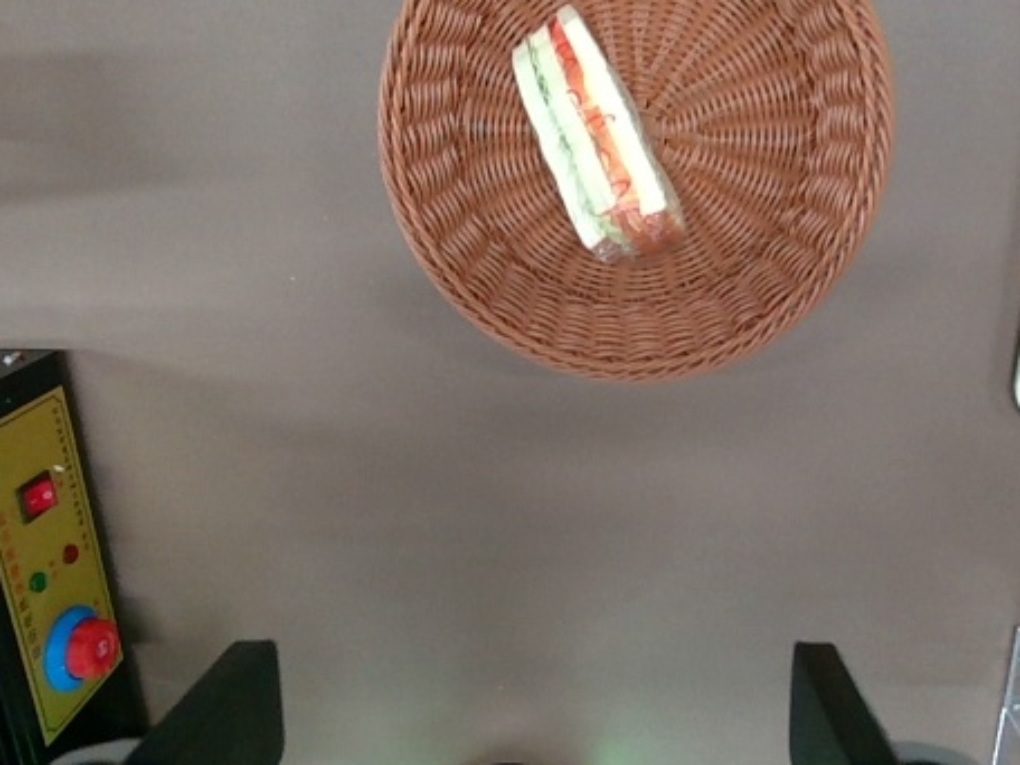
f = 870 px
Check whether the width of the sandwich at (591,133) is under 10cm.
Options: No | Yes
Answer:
Yes
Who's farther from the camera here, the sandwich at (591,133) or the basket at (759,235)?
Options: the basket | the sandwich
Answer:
the basket
